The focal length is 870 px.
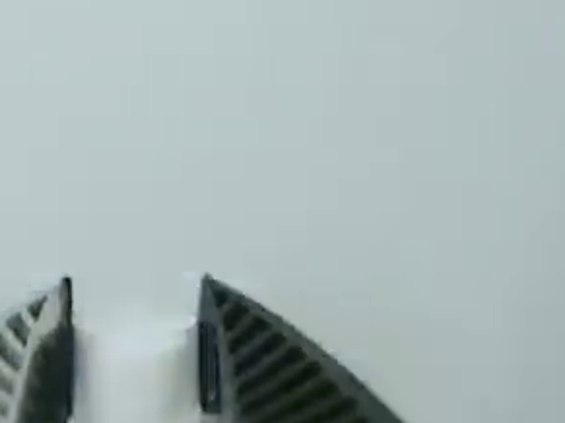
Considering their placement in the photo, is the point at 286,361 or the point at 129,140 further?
the point at 129,140

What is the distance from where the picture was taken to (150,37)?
1.630ft

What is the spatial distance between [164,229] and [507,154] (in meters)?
0.212

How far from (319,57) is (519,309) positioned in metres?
0.204

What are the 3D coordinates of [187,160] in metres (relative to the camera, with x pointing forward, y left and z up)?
(0.535, 0.058, 0.031)

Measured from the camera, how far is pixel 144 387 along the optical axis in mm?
126

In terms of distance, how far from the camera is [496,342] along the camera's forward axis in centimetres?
58.1

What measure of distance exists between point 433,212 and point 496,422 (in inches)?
6.17

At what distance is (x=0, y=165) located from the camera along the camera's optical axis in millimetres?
540

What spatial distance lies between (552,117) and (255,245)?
0.190m

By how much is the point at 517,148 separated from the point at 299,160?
4.80 inches

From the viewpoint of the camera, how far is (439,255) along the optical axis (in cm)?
55.2

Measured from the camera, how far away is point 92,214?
555 millimetres

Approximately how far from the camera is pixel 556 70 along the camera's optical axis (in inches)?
19.28

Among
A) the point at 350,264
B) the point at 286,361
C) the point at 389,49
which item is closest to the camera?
the point at 286,361

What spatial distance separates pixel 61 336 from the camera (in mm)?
116

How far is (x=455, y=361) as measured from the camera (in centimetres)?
59.1

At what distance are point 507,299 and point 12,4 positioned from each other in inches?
13.69

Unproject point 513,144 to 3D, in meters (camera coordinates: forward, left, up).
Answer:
(0.510, -0.129, 0.038)

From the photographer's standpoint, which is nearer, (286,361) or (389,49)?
(286,361)

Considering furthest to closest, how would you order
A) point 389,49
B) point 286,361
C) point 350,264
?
point 350,264 > point 389,49 > point 286,361

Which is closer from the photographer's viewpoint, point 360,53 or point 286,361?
point 286,361

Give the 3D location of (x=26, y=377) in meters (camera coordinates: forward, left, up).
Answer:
(0.101, 0.030, -0.019)
